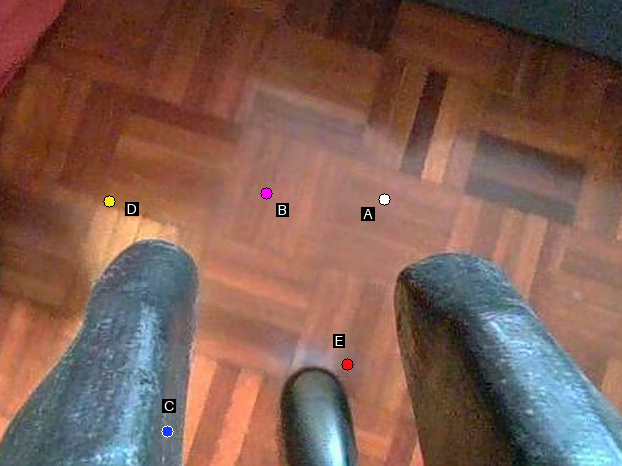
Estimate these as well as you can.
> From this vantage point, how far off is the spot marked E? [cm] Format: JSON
{"result_cm": 67.4}
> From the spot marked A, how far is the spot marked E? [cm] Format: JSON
{"result_cm": 18.7}
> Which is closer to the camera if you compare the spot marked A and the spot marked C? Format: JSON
{"result": "spot marked C"}
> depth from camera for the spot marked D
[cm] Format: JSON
{"result_cm": 66.9}
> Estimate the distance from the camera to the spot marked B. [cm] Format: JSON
{"result_cm": 69.1}
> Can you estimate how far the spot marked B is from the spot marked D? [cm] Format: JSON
{"result_cm": 17.4}
